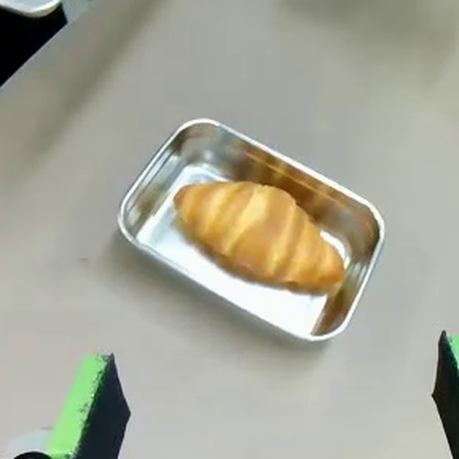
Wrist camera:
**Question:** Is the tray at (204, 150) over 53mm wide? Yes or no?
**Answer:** yes

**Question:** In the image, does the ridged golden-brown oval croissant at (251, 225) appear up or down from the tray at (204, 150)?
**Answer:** down

